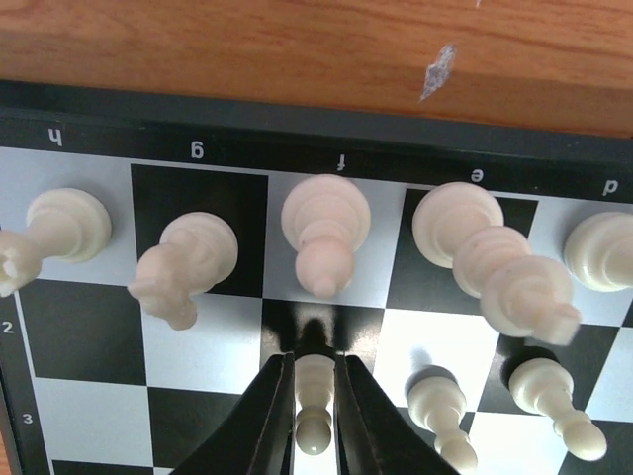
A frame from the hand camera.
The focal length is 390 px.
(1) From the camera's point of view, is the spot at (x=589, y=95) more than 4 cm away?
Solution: yes
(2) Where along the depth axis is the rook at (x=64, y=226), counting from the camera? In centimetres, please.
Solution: The camera is 8.1 cm from the rook at (x=64, y=226).
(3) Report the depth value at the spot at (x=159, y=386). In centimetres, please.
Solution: The camera is 10.9 cm from the spot at (x=159, y=386).
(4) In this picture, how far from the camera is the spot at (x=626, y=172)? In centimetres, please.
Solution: About 8.7 cm.
